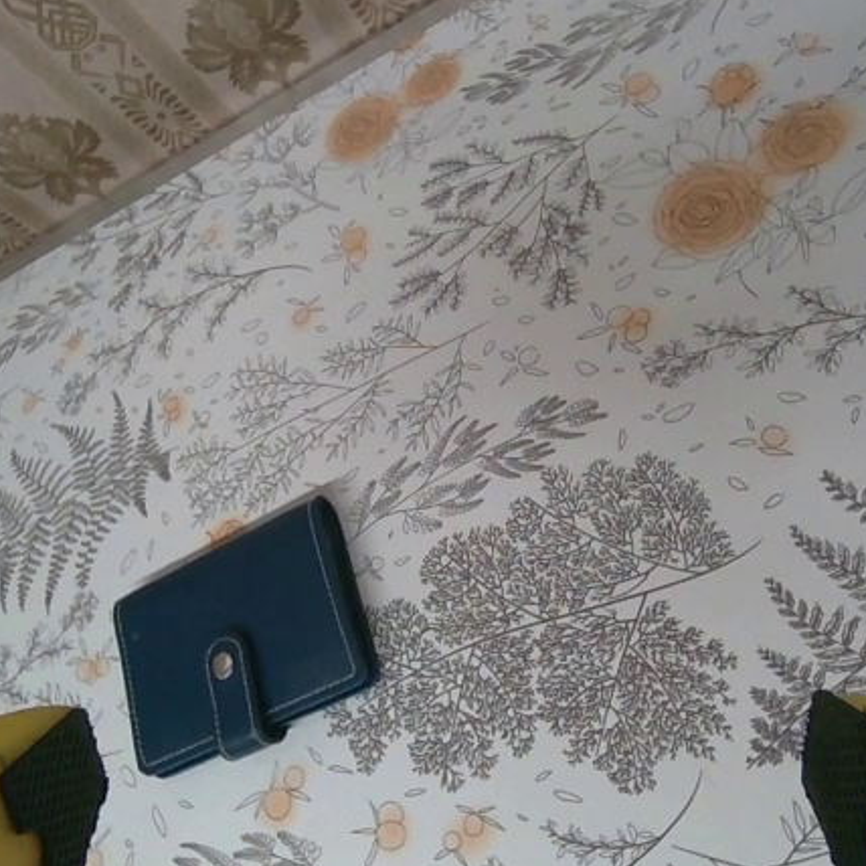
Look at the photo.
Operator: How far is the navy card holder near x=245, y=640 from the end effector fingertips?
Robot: approximately 22 centimetres
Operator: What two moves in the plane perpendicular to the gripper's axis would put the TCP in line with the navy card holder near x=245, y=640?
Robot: left: 7 centimetres / down: 12 centimetres
